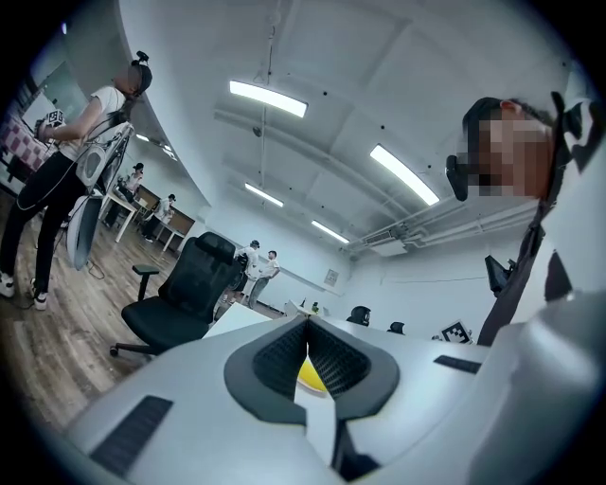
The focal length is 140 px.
<question>Give the depth of the point at (227, 230) relative to the camera.
A. 4.55 m
B. 10.59 m
C. 6.94 m</question>
<answer>A</answer>
<question>Give the depth of the point at (381, 313) relative to the camera.
A. 3.03 m
B. 5.59 m
C. 0.89 m
D. 1.65 m</question>
<answer>A</answer>
<question>Give the depth of the point at (290, 253) relative to the camera.
A. 2.39 m
B. 1.17 m
C. 4.89 m</question>
<answer>C</answer>
<question>Give the depth of the point at (272, 152) relative to the camera.
A. 3.12 m
B. 1.21 m
C. 0.75 m
D. 1.94 m</question>
<answer>A</answer>
